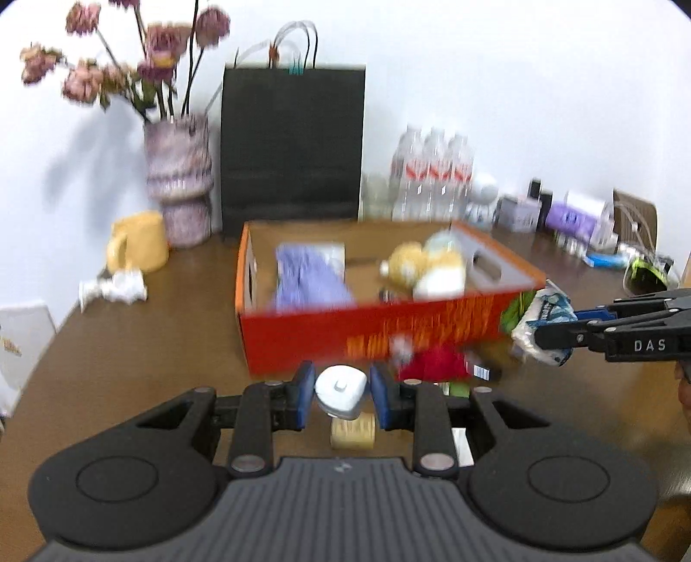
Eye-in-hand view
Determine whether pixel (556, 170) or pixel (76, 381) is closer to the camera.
pixel (76, 381)
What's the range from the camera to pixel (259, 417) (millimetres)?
about 79 mm
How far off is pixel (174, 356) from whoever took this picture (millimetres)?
about 294 mm
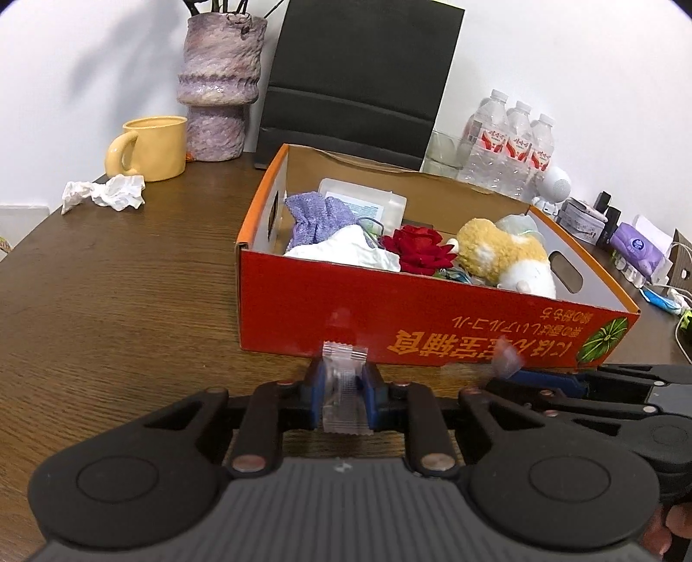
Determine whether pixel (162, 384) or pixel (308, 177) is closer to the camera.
pixel (162, 384)
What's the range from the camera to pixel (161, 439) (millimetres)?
about 61 mm
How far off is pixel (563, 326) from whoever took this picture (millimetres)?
about 192 mm
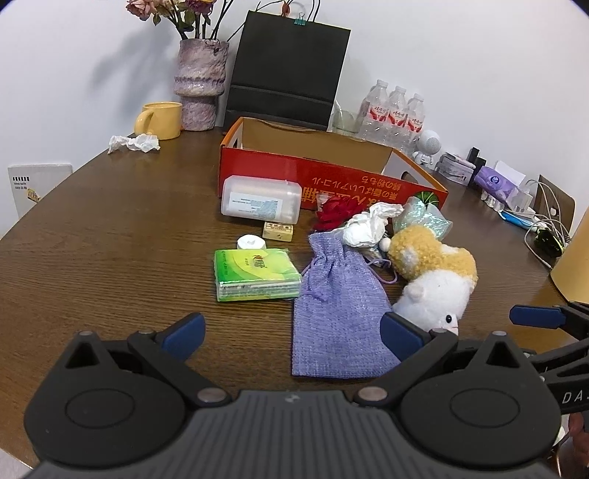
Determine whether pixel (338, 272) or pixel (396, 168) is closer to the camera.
pixel (338, 272)
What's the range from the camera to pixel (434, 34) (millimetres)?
about 570 mm
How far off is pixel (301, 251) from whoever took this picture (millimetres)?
about 292 mm
